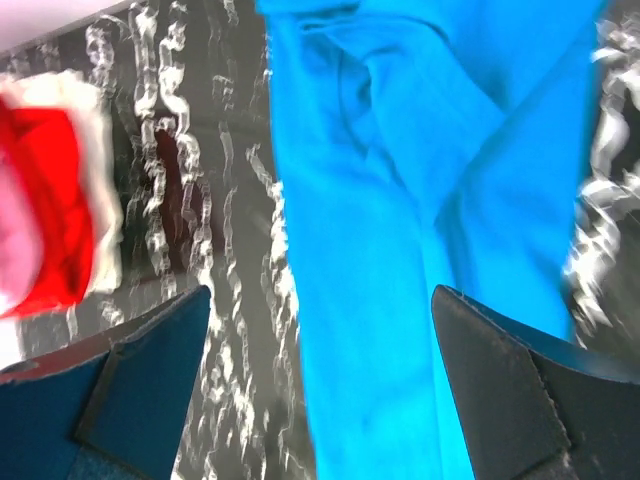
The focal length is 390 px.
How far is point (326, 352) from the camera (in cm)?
32.7
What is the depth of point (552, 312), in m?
0.247
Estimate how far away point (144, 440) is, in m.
0.096
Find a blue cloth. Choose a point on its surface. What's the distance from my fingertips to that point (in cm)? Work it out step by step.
Where the fingertips would meet: pixel (319, 295), depth ≈ 14.9 cm
Blue cloth: pixel (432, 120), depth ≈ 25.5 cm
Forward = object depth − fingertip depth = 25.5 − 14.9 = 10.6 cm
Right of the fingertips ≈ 7.3 cm
Down from the fingertips ≈ -10.0 cm
Straight-line distance = √(forward² + right² + down²) = √(10.6² + 7.3² + (-10.0)²) = 16.3 cm
